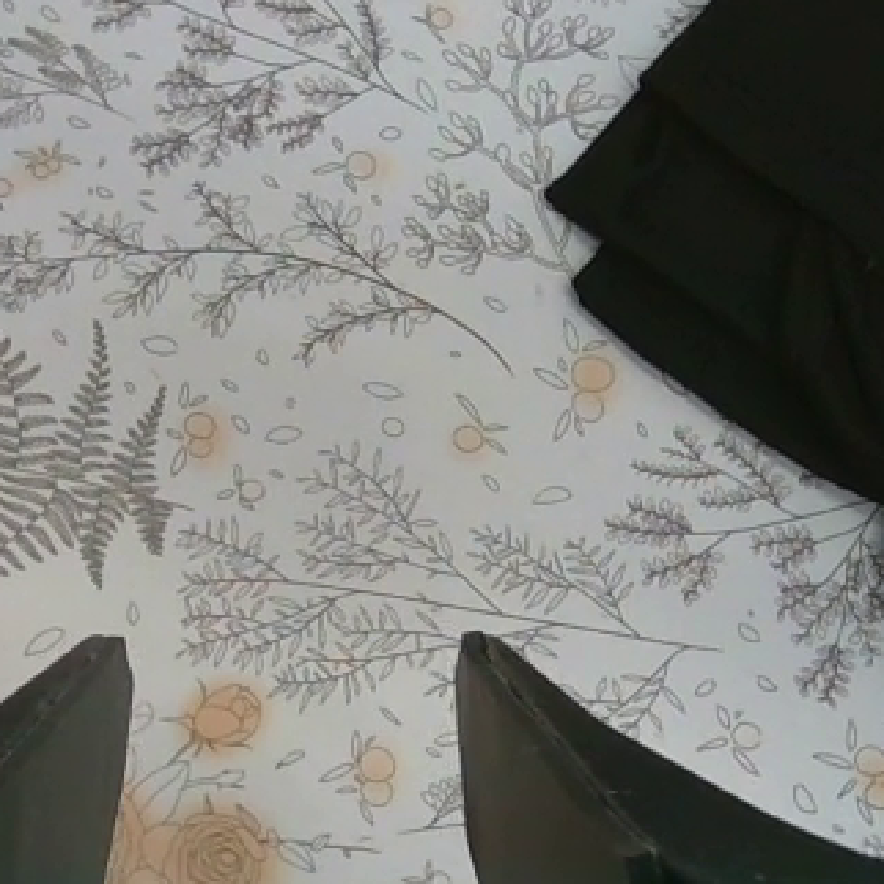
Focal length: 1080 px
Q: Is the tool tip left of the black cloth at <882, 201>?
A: Yes
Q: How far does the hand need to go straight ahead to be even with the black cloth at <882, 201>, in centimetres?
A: Approximately 18.7 cm.
